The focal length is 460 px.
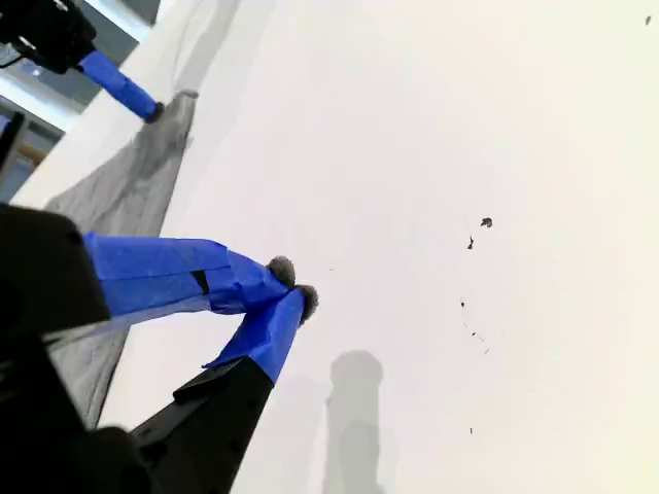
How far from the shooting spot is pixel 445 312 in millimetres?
151

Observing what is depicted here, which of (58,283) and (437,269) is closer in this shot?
(58,283)

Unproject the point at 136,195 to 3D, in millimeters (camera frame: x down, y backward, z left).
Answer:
(-48, -434, 183)

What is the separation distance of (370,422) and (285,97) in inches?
8.89

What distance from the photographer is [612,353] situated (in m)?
0.11

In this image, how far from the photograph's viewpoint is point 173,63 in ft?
1.89

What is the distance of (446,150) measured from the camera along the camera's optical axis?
183 millimetres

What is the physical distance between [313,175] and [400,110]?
0.06m

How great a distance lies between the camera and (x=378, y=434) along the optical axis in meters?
0.15

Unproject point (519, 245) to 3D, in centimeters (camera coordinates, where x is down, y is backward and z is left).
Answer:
(0.0, -14.3, -5.7)

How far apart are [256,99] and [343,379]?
0.790 feet

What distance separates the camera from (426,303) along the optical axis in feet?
0.52

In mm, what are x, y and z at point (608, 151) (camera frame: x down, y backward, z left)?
(-28, -138, -81)

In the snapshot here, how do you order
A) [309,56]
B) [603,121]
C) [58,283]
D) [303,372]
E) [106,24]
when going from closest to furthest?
[58,283]
[603,121]
[303,372]
[309,56]
[106,24]

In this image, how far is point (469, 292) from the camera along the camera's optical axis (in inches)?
5.82

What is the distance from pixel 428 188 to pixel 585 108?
58 mm

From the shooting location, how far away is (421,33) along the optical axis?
9.16 inches

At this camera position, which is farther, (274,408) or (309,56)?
(309,56)

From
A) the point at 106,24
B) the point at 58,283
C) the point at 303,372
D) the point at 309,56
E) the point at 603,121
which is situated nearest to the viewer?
the point at 58,283

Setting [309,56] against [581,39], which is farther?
[309,56]

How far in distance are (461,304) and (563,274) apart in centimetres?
3.1

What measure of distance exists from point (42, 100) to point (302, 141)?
352.2 cm

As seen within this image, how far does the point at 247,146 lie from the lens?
1.031ft
